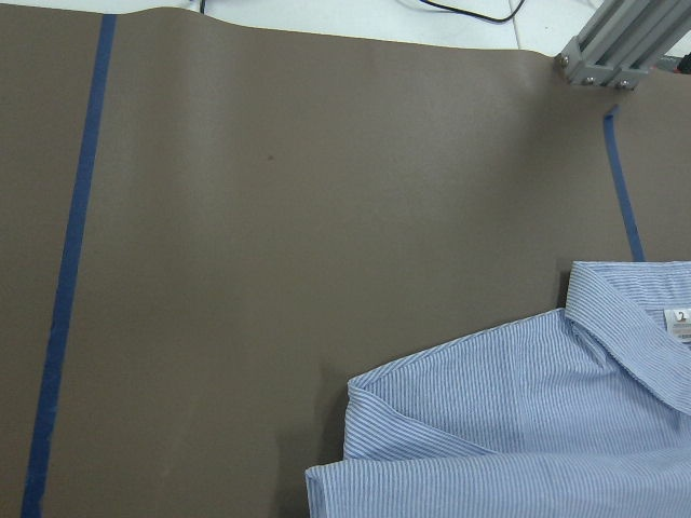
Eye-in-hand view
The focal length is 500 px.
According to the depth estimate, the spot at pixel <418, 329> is 0.328 meters from the camera.
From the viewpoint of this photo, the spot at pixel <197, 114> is 0.355 meters away.
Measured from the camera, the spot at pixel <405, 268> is 0.341 meters away.
